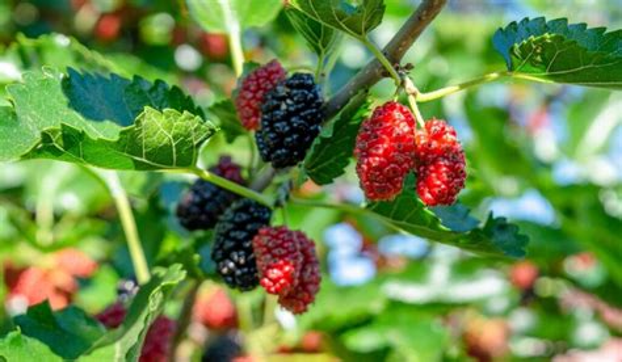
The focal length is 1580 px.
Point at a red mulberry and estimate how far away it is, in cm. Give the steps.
Position in the image: (385, 151)
Edge pixels: (377, 200), (394, 102)
Span in pixels = √((394 − 377)² + (200 − 102)²) = 99 px
Real span ≈ 2.2 cm
Distance from the camera = focal length × real span / span in pixels = 1580 × 2.2 / 99 = 35.1 cm
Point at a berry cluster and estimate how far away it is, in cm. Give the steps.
Position in the image: (408, 154)
Edge pixels: (357, 137), (465, 177)
Span in pixels = √((465 − 357)² + (177 − 137)²) = 115 px
Real span ≈ 2.6 cm
Distance from the camera = focal length × real span / span in pixels = 1580 × 2.6 / 115 = 35.7 cm
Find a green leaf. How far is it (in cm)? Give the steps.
Position in the image: (131, 143)
Edge pixels: (26, 155), (214, 131)
Span in pixels = √((214 − 26)² + (155 − 131)²) = 190 px
Real span ≈ 4.4 cm
Distance from the camera = focal length × real span / span in pixels = 1580 × 4.4 / 190 = 36.6 cm
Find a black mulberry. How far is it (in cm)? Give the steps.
Position in the image: (290, 121)
Edge pixels: (274, 167), (306, 74)
Span in pixels = √((306 − 274)² + (167 − 74)²) = 98 px
Real span ≈ 2.4 cm
Distance from the camera = focal length × real span / span in pixels = 1580 × 2.4 / 98 = 38.7 cm
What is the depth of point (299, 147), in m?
0.39
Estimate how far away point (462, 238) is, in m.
0.39
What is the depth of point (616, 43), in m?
0.37
